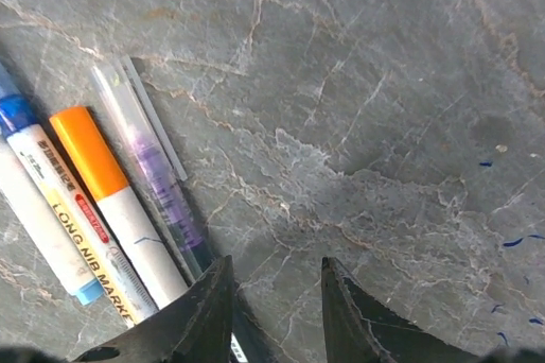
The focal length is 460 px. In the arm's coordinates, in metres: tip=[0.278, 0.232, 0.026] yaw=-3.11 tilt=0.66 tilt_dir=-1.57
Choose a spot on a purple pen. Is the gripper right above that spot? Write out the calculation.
Purple pen: pixel (154, 171)
Spot straight below the gripper: (277, 250)
Gap right in the picture ≈ -0.039 m
Gap up in the picture ≈ 0.031 m
Picture right, in the arm's axes = (cos(yaw), sin(yaw)) = (cos(-3.11), sin(-3.11)) = (-1.000, -0.032)
Picture up, in the arm's axes = (-sin(yaw), cos(yaw)) = (0.032, -1.000)
Move = gap right × picture right + gap up × picture up = -0.039 × (-1.000, -0.032) + 0.031 × (0.032, -1.000) = (0.040, -0.030) m
Target = tip + move = (0.278, 0.232) + (0.040, -0.030) = (0.318, 0.202) m
Length of the move = √(0.040² + (-0.030)²) = 0.050 m
Lined up (within 0.02 m)? 0.050 ≥ 0.02, so no
